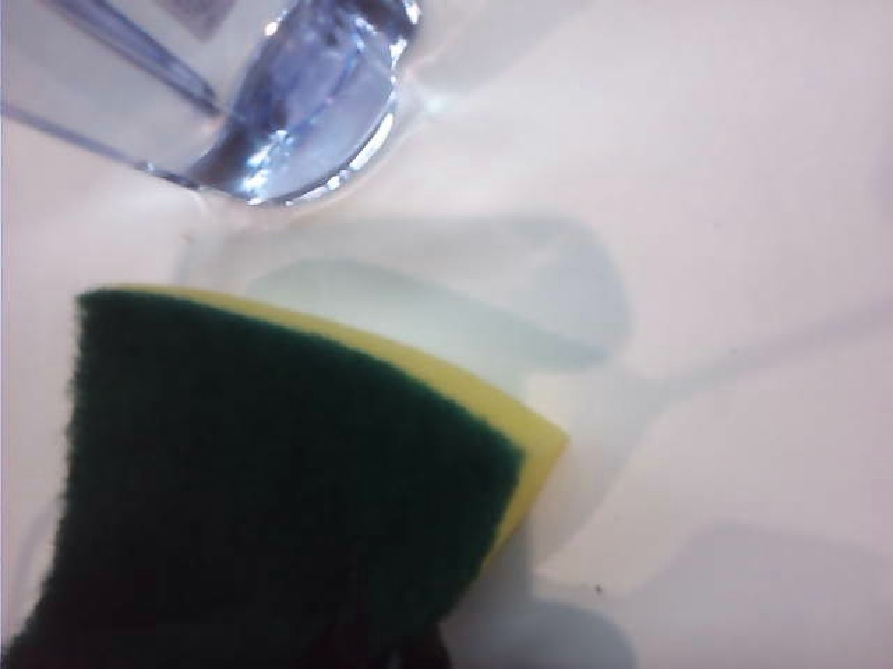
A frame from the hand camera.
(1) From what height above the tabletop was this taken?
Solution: Roughly 0.10 m
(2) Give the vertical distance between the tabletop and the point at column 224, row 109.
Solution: Roughly 0.03 m
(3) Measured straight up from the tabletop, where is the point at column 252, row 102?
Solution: Roughly 0.03 m
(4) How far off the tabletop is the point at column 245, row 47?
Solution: Roughly 0.03 m
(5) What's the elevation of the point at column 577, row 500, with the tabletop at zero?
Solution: Roughly 0.00 m
